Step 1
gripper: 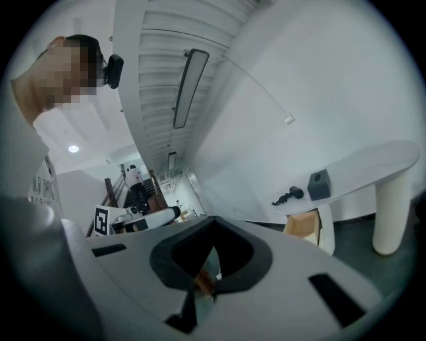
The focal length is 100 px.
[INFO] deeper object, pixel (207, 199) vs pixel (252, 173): pixel (207, 199)
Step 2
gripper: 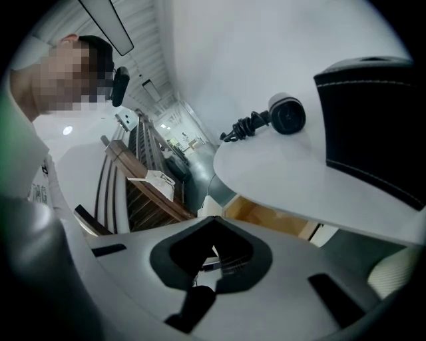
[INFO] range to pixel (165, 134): 442 centimetres
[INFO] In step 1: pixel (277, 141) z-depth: 97 centimetres
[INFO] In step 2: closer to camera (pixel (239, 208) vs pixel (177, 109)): pixel (239, 208)
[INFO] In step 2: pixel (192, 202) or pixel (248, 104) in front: pixel (248, 104)
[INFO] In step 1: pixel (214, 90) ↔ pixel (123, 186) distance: 500 centimetres
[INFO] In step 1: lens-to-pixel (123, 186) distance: 358 centimetres
